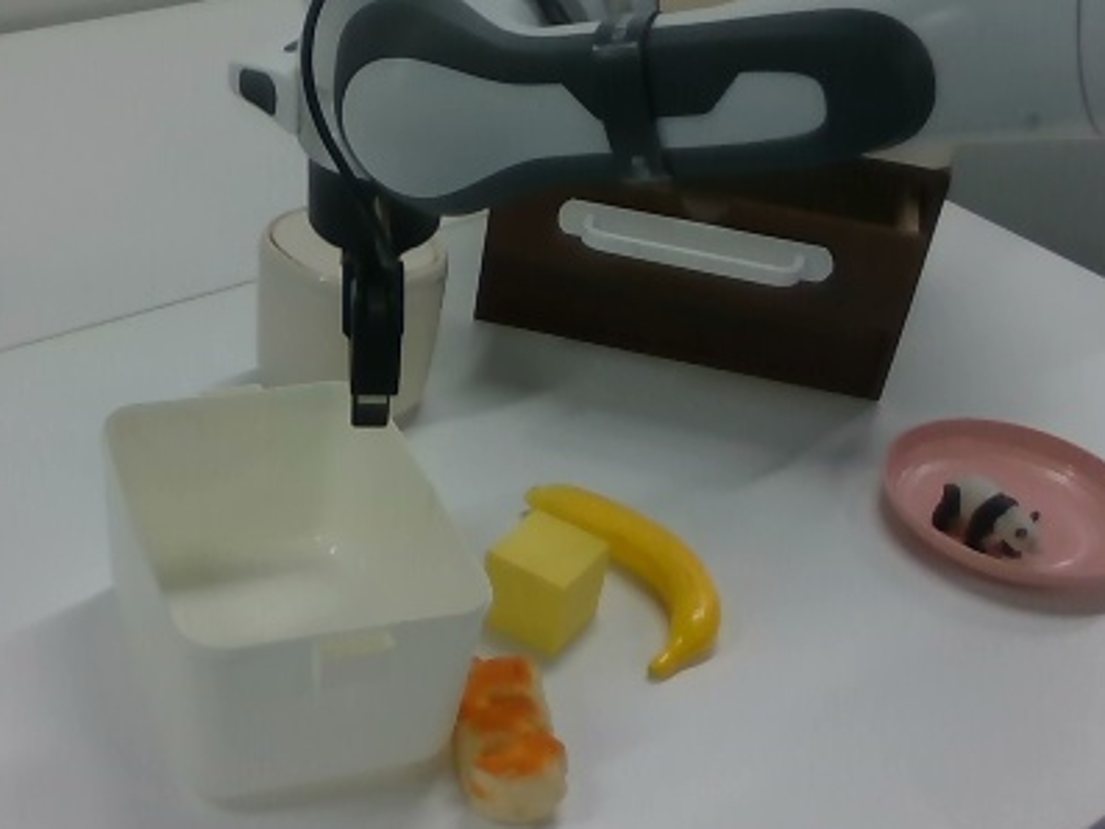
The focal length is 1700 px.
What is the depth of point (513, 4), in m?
0.723
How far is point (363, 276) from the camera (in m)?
0.924
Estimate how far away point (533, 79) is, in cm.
68.8
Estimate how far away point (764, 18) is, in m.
0.644
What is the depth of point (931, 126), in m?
0.647
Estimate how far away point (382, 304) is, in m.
0.906
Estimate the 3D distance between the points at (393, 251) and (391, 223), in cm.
1.9
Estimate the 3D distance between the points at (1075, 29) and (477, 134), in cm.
23.1
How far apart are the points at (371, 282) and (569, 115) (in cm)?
25.6
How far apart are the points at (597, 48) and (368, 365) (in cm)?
31.5
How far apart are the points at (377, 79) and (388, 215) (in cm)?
18.7
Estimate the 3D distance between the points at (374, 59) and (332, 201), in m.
0.192
